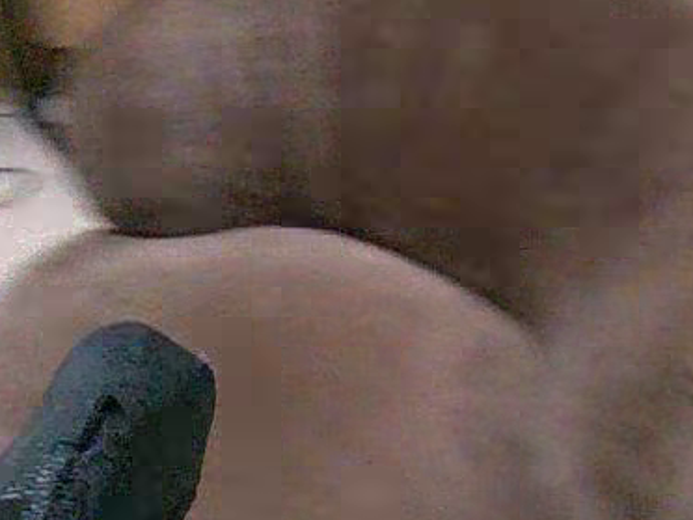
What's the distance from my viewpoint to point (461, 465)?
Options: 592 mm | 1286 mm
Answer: 592 mm
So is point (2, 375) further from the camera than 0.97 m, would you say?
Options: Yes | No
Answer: No
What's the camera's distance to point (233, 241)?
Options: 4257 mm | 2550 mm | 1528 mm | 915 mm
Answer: 915 mm
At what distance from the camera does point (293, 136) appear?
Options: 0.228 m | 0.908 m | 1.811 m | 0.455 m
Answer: 0.908 m
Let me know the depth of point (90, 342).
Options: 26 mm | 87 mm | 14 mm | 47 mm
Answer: 87 mm
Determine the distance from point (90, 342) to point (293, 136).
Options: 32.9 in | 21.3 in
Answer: 32.9 in
